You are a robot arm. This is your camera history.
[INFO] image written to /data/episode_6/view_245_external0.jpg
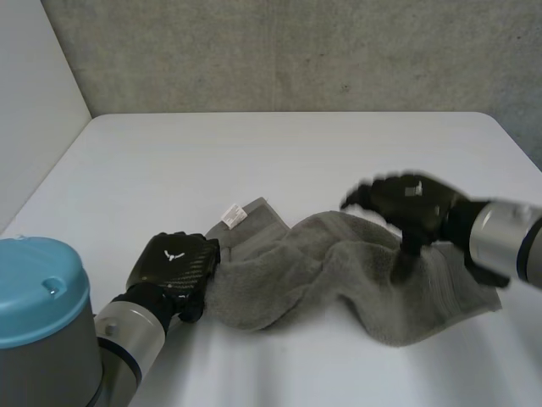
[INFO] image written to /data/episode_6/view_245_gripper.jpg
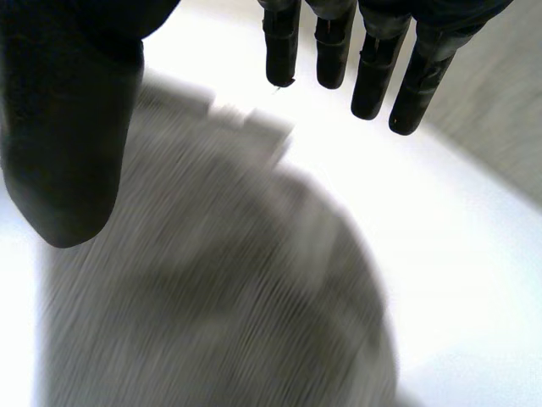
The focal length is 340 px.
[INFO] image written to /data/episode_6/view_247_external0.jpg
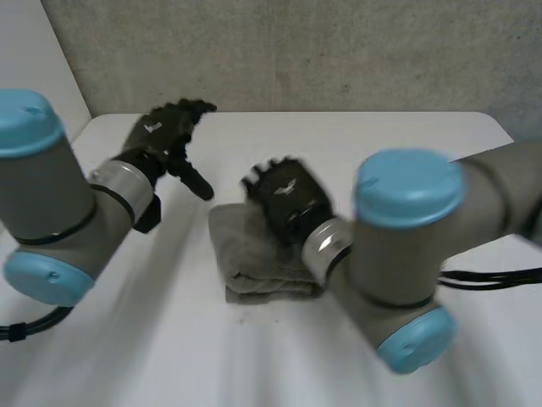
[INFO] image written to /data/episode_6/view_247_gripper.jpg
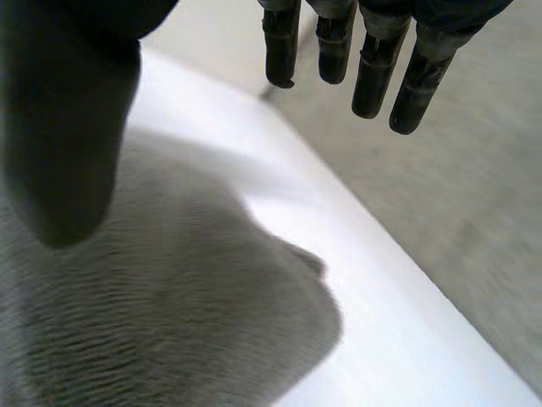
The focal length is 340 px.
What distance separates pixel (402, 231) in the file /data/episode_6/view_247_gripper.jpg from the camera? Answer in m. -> 0.66 m
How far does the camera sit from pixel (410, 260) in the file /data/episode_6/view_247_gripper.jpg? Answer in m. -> 0.62 m
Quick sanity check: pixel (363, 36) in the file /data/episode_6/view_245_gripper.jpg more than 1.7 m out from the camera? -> Nope
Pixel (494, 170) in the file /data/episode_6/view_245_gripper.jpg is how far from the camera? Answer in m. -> 0.62 m
